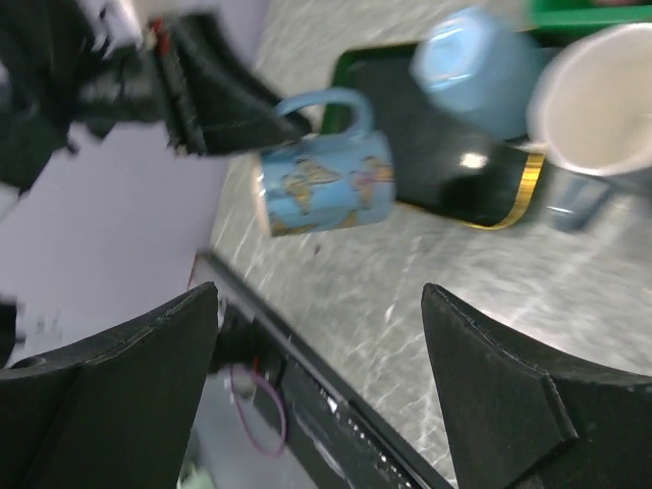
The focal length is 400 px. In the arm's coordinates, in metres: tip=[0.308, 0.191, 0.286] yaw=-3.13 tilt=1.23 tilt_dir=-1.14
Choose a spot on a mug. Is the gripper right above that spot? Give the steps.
Mug: pixel (326, 192)
Spot straight below the gripper: (580, 300)
Error right in the picture ≈ -0.126 m
Error up in the picture ≈ 0.086 m
Picture right, in the arm's axes = (cos(yaw), sin(yaw)) = (cos(-3.13), sin(-3.13)) = (-1.000, -0.012)
Picture up, in the arm's axes = (-sin(yaw), cos(yaw)) = (0.012, -1.000)
Move = error right · picture right + error up · picture up = -0.126 · (-1.000, -0.012) + 0.086 · (0.012, -1.000) = (0.127, -0.084) m
Target = tip + move = (0.308, 0.191) + (0.127, -0.084) = (0.435, 0.107) m
Distance to move = √(0.127² + (-0.084)²) = 0.152 m
Lined up (within 0.02 m)? 0.152 ≥ 0.02, so no
